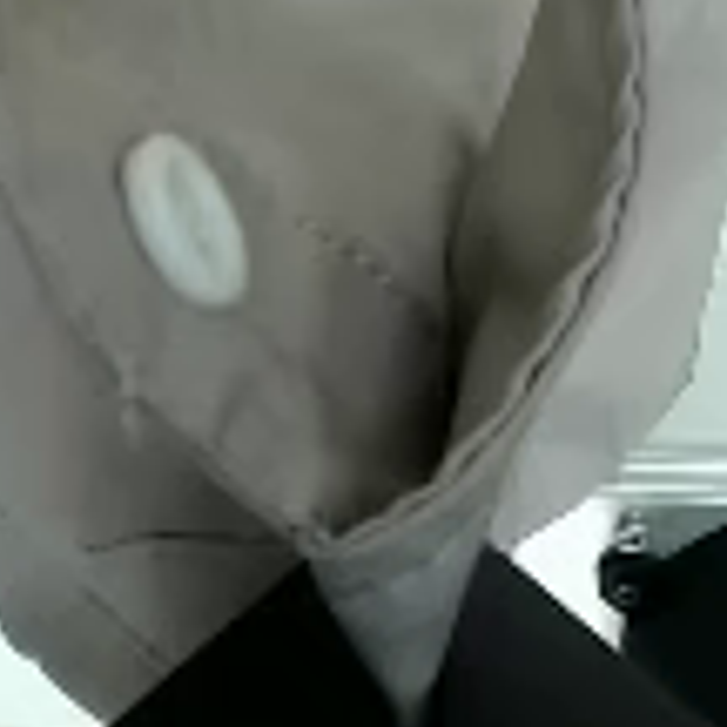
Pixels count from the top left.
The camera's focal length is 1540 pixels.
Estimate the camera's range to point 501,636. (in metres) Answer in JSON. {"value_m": 0.124}
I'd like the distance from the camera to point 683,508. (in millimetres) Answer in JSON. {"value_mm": 419}
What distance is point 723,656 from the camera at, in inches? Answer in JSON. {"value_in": 15.4}
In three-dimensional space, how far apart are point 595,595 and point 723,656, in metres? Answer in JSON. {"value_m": 0.053}
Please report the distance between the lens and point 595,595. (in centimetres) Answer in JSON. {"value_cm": 43.7}
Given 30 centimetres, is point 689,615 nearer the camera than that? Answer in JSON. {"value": false}
